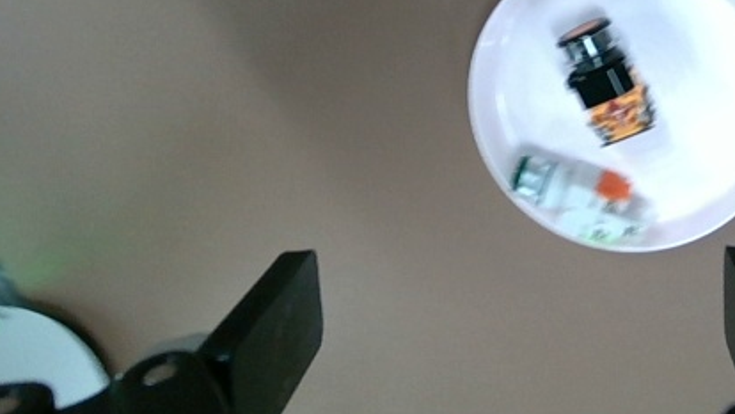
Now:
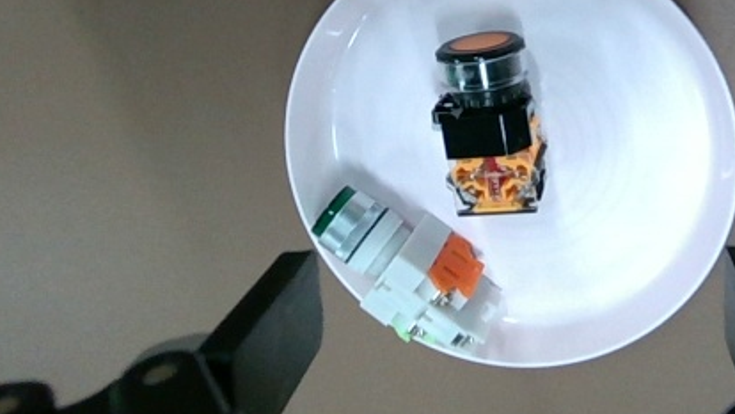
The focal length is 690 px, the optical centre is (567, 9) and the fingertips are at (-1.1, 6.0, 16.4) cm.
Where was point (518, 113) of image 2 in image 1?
[620, 67]
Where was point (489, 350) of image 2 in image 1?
[651, 240]
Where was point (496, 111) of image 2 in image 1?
[604, 68]
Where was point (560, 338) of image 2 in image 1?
[694, 219]
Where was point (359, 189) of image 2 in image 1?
[533, 155]
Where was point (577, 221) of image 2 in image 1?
[685, 133]
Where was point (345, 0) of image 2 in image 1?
[487, 31]
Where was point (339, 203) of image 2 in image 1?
[523, 166]
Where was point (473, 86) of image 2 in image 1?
[584, 56]
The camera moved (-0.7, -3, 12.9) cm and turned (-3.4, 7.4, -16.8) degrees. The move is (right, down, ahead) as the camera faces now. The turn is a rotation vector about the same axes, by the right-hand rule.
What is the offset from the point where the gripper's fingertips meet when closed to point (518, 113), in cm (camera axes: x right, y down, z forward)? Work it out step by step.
In image 1: (620, 67)
Lens distortion: small
With the camera's turn undone = (620, 67) rotated by (3.4, -7.4, 16.8) degrees = (519, 26)
Parallax in y = 26 − 113 = -87 px
Pixels from centre = 26 − 9 = 17 px
Depth = (focal length × move down − pixels from centre × move ahead) ÷ parallax = (690 × (-3) − 17 × 12.9) ÷ (-87) = (-2070 − 219.3) ÷ (-87) = -2289.3 ÷ (-87) = 26.3 cm
Right of the camera = (x − centre x) × depth ÷ focal length = (518 − 567) × 26.3 ÷ 690 = -1.9 cm
Down from the camera = (y − centre y) × depth ÷ focal length = (113 − 9) × 26.3 ÷ 690 = 4.0 cm
From the fingertips = (right, down, depth) − fingertips = (-1.9, 4.0, 26.3) − (-1.1, 6.0, 16.4) = (-0.8, -2.0, 9.9) cm
Between the fingers? no
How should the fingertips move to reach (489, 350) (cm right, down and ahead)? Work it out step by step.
In image 1: (651, 240)
Lens distortion: small
With the camera's turn undone = (651, 240) rotated by (3.4, -7.4, 16.8) degrees = (499, 197)
Parallax in y = 197 − 350 = -153 px
Pixels from centre = 197 − 9 = 188 px
Depth = (focal length × move down − pixels from centre × move ahead) ÷ parallax = (690 × (-3) − 188 × 12.9) ÷ (-153) = (-2070 − 2425.2) ÷ (-153) = -4495.2 ÷ (-153) = 29.4 cm
Right of the camera ≈ -3.4 cm
Down from the camera ≈ 14.7 cm
From the fingertips = (right, down, depth) − fingertips = (-3.4, 14.7, 29.4) − (-1.1, 6.0, 16.4) = (-2.3, 8.7, 13.0) cm
Between the fingers? no
